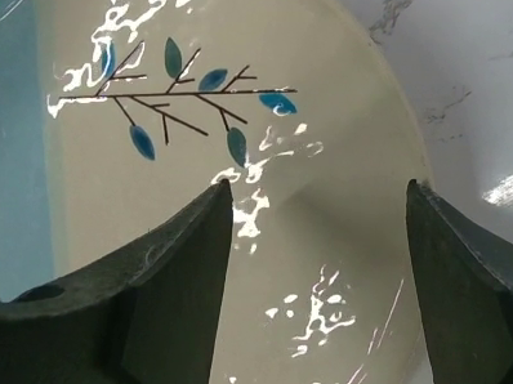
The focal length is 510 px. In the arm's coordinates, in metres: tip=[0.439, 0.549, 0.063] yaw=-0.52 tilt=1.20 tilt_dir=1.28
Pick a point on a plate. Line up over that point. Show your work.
Plate: pixel (146, 59)
Going straight down, the gripper lands at: (344, 202)
Offset right in the picture: about -0.062 m
Offset up in the picture: about 0.051 m
Picture right, in the arm's axes = (cos(yaw), sin(yaw)) = (cos(-0.52), sin(-0.52)) = (0.868, -0.497)
Picture up, in the arm's axes = (-sin(yaw), cos(yaw)) = (0.497, 0.868)
Move = offset right * picture right + offset up * picture up = -0.062 * (0.868, -0.497) + 0.051 * (0.497, 0.868) = (-0.028, 0.075) m
New position = tip + move = (0.439, 0.549) + (-0.028, 0.075) = (0.411, 0.624) m
Length of the move = sqrt((-0.028)^2 + 0.075^2) = 0.080 m
Lined up before moving (within 0.02 m)? 0.080 >= 0.02, so no
